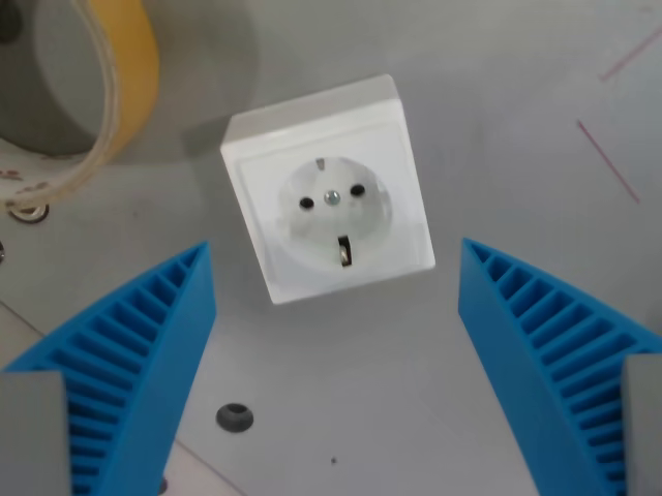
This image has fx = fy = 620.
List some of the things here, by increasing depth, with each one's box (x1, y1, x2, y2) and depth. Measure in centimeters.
- yellow tape roll: [0, 0, 159, 208], 19.5 cm
- white power socket: [221, 75, 435, 304], 22.2 cm

